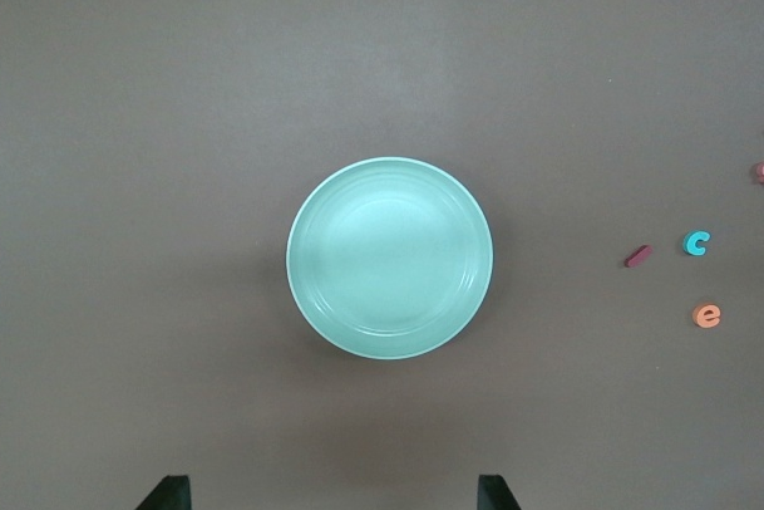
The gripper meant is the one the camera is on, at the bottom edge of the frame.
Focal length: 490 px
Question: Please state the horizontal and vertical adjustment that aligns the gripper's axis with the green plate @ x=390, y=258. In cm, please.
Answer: Right by 3.4 centimeters; up by 7.7 centimeters.

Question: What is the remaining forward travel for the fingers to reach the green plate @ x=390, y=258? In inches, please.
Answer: ~13.0 inches.

